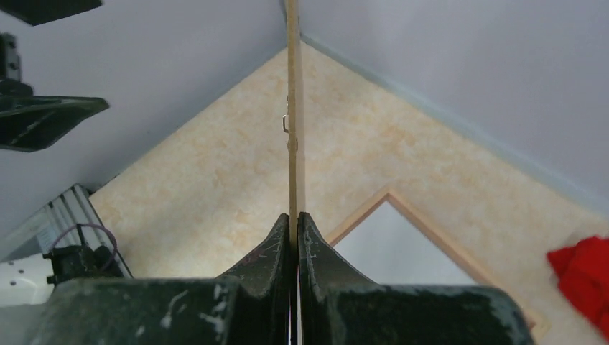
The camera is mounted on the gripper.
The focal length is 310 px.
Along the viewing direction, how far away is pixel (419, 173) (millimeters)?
644 millimeters, roughly.

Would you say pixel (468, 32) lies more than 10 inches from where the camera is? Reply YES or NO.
YES

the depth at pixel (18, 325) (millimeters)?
Maybe 595 millimeters.

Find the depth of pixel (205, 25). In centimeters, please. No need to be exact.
About 75 centimeters from the camera.

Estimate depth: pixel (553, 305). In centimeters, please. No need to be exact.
It's 50 centimeters away.

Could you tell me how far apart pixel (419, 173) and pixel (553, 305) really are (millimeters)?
307 millimeters

